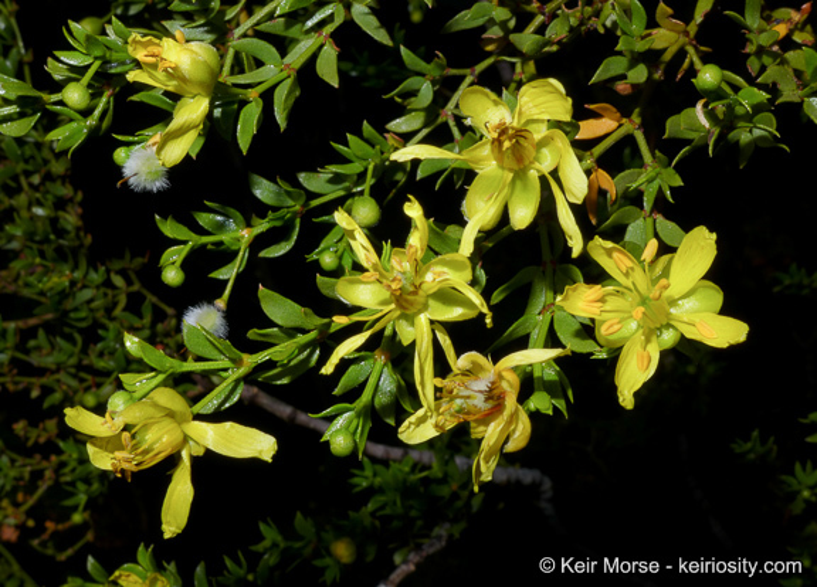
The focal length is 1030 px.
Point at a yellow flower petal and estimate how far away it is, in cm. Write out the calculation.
Pixel: (233, 440)
Opposite edges: (182, 428), (277, 448)
Size in pixels = sqrt((277 - 182)^2 + (448 - 428)^2) = 97 px
Real size: about 1.0 cm
Distance from the camera = focal length * real size / size in pixels = 1030 * 1.0 / 97 = 10.6 cm
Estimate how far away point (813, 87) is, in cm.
10.8
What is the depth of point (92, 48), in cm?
10.9
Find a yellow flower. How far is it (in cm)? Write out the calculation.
Pixel: (165, 441)
Opposite edges: (65, 421), (270, 458)
Size in pixels = sqrt((270 - 65)^2 + (458 - 421)^2) = 208 px
Real size: about 2.2 cm
Distance from the camera = focal length * real size / size in pixels = 1030 * 2.2 / 208 = 10.9 cm
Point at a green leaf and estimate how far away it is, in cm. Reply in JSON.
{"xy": [288, 311], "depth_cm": 10.7}
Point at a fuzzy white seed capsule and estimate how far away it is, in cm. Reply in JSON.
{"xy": [145, 170], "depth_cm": 11.3}
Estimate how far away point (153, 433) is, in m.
0.106
